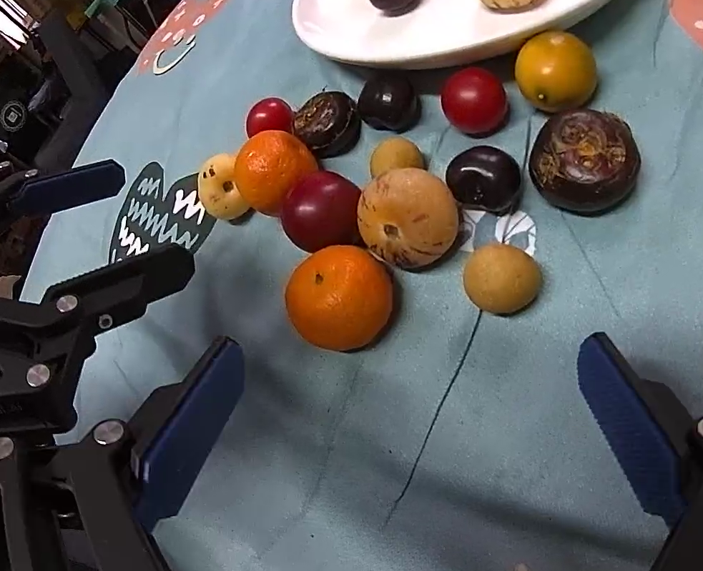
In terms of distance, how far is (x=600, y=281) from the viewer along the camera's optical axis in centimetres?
14.8

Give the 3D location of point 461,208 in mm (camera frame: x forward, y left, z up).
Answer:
(187, -48, 34)

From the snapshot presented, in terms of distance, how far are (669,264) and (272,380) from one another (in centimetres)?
18.1

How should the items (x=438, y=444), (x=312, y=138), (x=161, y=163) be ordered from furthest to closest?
(x=161, y=163) > (x=312, y=138) > (x=438, y=444)

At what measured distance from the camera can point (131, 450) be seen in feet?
0.249

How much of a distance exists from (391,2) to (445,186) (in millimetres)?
153

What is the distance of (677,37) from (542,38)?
3.17 inches

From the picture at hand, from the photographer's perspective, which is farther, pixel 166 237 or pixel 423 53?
pixel 166 237

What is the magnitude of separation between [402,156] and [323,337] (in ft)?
0.287

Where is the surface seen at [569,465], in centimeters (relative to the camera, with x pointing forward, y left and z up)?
(13.3, -7.4, -6.7)

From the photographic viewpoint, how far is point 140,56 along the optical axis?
18.14 inches

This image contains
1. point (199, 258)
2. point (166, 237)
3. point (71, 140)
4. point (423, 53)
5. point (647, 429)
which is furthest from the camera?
point (71, 140)

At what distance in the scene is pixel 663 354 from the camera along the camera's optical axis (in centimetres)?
12.7

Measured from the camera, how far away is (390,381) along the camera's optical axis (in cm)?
17.8

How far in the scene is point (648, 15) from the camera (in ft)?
0.520

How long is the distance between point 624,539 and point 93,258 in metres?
0.414

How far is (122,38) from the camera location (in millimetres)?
2082

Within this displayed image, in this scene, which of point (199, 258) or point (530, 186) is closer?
point (530, 186)

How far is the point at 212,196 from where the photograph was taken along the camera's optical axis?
0.789 feet

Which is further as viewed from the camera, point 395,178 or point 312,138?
point 312,138

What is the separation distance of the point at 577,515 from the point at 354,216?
5.94 inches

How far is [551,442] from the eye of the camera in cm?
13.9

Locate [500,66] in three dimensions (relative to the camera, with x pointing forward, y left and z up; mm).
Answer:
(196, -76, 112)
